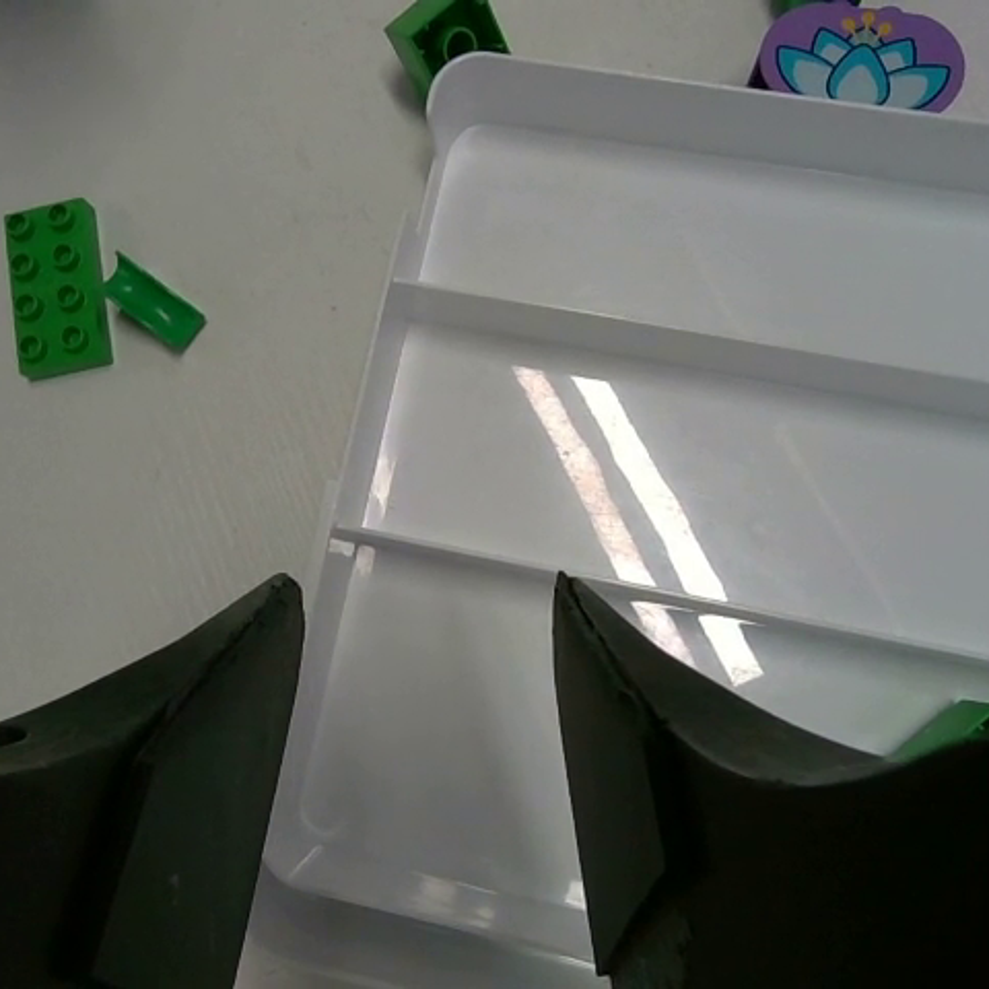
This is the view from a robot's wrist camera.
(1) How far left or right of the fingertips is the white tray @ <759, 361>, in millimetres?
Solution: Right by 106 mm.
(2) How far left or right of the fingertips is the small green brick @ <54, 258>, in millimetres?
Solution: Left by 144 mm.
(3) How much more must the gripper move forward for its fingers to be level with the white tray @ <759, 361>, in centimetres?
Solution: Approximately 12.8 cm.
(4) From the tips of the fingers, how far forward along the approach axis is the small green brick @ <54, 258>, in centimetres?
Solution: Approximately 17.4 cm.
